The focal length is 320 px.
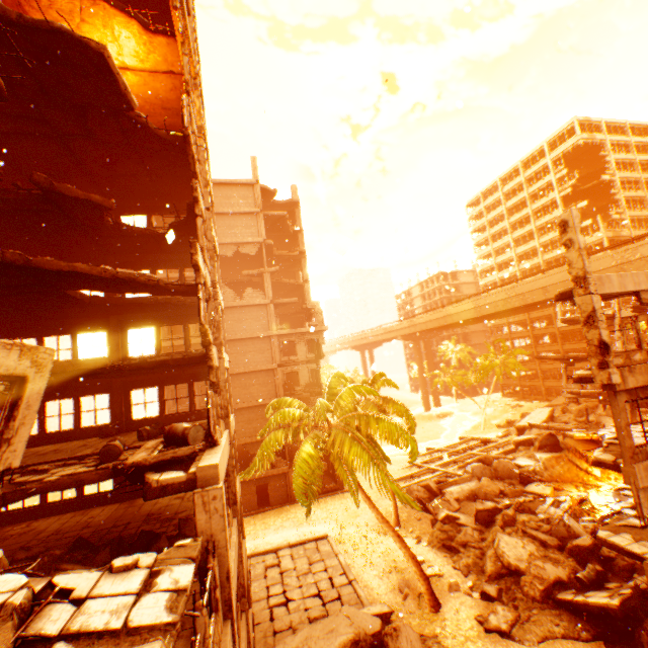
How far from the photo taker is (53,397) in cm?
1491

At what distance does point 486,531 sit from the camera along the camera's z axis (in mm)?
18672

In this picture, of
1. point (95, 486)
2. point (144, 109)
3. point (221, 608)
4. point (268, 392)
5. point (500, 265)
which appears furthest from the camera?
point (500, 265)

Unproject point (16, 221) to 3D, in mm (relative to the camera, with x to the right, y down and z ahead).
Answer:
(-11441, -3826, 12062)

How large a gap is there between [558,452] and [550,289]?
19.8 metres

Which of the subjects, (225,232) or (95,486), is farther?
(95,486)

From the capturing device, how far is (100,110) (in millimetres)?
10930

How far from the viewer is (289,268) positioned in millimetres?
41594

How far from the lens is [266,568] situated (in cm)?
1898

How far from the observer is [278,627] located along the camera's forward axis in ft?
47.6

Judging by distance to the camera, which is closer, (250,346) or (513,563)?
(513,563)

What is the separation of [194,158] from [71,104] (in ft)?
14.8

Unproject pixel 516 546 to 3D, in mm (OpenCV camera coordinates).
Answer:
(9441, 10879, 15859)

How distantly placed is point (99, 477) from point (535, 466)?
28.9m

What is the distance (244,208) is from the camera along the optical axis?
3241 cm

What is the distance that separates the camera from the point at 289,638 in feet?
38.0

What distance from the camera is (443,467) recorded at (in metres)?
33.4

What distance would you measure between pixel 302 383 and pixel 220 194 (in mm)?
20194

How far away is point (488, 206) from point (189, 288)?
2722 inches

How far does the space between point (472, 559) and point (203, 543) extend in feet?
53.7

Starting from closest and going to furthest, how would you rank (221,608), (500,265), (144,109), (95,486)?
(221,608)
(144,109)
(95,486)
(500,265)

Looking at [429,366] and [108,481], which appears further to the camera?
[429,366]

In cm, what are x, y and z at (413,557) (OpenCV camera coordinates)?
(414, 1077, 1495)
